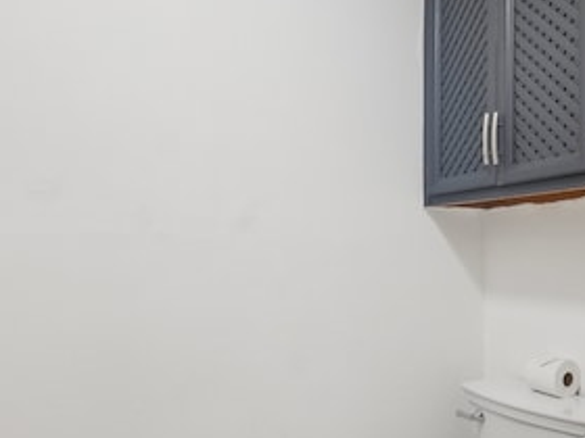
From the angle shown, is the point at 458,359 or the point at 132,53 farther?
the point at 458,359

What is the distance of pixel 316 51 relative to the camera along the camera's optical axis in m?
1.75

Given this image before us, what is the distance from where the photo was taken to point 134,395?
1483 mm

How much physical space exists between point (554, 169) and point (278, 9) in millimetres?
898

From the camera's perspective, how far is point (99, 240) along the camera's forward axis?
148 centimetres

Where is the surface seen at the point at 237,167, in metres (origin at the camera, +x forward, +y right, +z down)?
(1.62, -0.14, -0.13)

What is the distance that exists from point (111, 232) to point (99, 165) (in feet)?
0.54

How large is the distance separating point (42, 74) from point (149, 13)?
30cm

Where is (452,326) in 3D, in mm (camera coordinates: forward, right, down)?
(1866, 549, 367)

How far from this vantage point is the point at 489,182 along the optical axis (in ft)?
5.07

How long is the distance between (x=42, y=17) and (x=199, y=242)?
64 cm

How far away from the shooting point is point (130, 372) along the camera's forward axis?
148 cm

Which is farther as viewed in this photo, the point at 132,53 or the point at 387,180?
the point at 387,180

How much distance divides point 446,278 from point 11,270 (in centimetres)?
125

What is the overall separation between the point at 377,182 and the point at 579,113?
0.67m

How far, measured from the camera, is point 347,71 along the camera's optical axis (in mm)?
1782

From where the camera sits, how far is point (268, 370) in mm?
1620

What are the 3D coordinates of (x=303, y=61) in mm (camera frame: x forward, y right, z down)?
(1725, 47, -455)

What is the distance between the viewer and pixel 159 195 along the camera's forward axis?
1.54 metres

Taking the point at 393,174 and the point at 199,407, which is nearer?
the point at 199,407

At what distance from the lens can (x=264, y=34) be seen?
5.51ft
